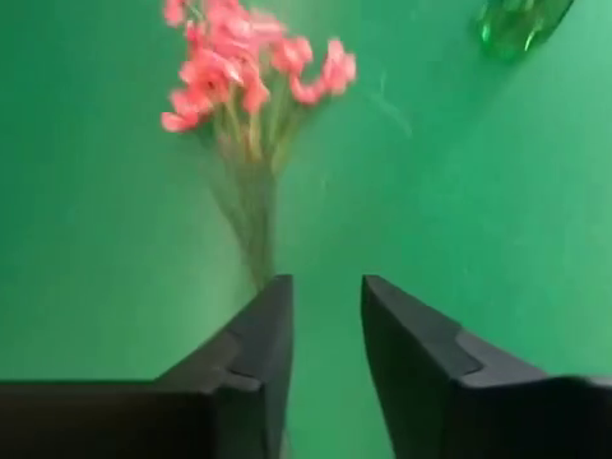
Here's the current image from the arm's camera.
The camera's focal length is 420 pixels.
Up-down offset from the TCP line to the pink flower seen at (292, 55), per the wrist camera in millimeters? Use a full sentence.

Relative to where the jaws point in the wrist view, the pink flower seen at (292, 55) is 68 mm up.

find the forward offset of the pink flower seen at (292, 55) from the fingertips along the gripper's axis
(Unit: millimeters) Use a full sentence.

To be level with the pink flower seen at (292, 55), the gripper must still advance 285 mm.

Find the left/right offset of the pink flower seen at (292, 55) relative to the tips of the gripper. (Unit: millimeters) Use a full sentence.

Centering the tool tip on the pink flower seen at (292, 55) calls for a sideways translation of 15 mm to the left.

